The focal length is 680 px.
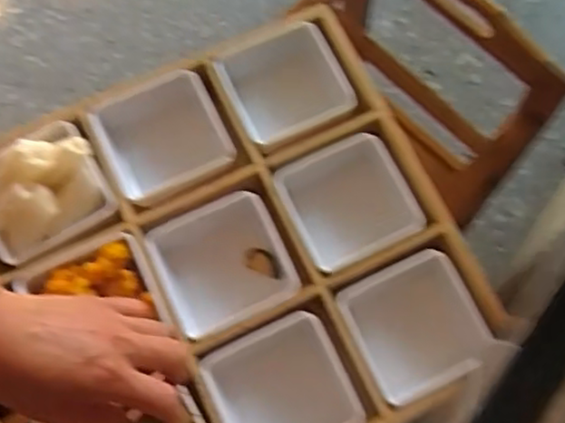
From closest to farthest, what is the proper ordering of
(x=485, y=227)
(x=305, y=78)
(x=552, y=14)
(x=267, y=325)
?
(x=267, y=325) → (x=305, y=78) → (x=485, y=227) → (x=552, y=14)

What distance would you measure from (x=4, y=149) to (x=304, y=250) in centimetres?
23.9

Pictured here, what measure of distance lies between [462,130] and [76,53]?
90.7 cm

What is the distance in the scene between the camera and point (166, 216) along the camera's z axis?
52.9 centimetres

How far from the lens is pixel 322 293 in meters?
0.501

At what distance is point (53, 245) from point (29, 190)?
0.044 metres

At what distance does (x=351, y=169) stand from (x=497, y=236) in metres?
0.678

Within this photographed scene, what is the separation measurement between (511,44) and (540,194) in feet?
2.194

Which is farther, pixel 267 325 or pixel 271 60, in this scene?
pixel 271 60

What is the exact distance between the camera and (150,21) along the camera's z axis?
131.1cm

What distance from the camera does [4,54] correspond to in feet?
4.298

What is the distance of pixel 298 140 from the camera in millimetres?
542

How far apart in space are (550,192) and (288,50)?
2.452 ft

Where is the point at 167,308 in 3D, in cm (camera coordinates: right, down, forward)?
(-8.4, 7.1, 51.1)

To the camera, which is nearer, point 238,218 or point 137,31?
point 238,218

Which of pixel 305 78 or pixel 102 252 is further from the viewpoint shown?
pixel 305 78

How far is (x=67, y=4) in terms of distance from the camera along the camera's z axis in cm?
135.1

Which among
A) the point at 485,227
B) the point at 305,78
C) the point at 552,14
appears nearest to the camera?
the point at 305,78

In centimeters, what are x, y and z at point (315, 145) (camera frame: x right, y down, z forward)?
(2.7, -5.3, 54.4)

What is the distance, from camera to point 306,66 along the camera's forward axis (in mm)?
571

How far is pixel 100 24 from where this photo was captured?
1.325m

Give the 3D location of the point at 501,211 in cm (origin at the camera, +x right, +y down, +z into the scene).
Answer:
(38.8, 0.0, 116.5)

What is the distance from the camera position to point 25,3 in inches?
53.72
